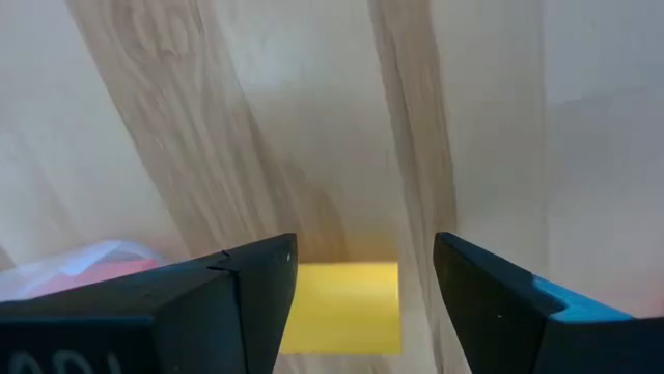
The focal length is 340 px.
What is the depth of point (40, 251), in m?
0.142
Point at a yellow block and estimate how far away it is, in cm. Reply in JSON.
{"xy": [344, 322], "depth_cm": 10.1}
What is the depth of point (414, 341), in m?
0.131
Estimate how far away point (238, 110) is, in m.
0.106
